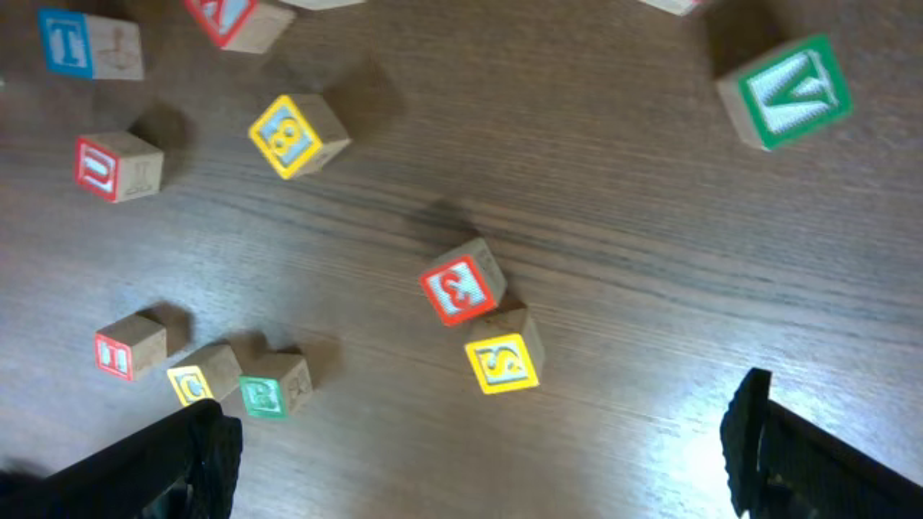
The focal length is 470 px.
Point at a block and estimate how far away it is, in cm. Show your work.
Position in the image: (786, 98)
Edge pixels: (768, 54), (803, 136)
Size in the image = sqrt((803 - 768)**2 + (136 - 54)**2) = 89 px
Real size ~ 3.3 cm
Distance = focal length * real size / size in the image = 470 * 3.3 / 89 = 17.4 cm
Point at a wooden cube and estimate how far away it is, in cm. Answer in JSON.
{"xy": [133, 338], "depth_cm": 31.9}
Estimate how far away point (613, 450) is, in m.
0.271
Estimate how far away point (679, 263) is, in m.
0.227
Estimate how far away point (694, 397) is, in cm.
24.7
